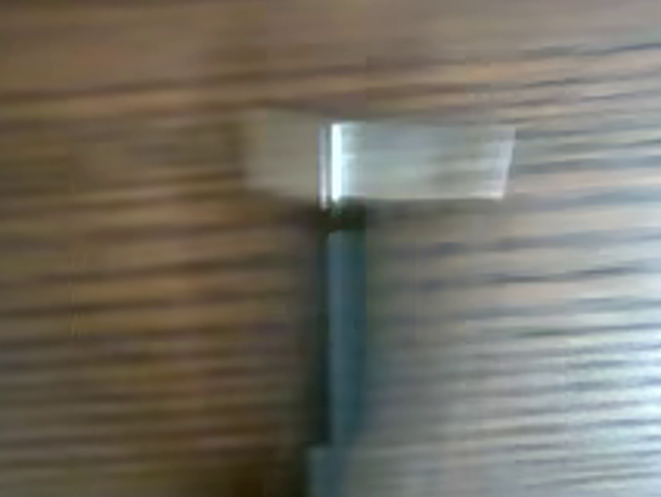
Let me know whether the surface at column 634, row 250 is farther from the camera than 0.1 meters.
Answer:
No.
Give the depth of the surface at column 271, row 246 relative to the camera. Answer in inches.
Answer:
3.1
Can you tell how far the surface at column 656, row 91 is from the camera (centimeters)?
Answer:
7.9
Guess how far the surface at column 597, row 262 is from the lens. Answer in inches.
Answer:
3.3
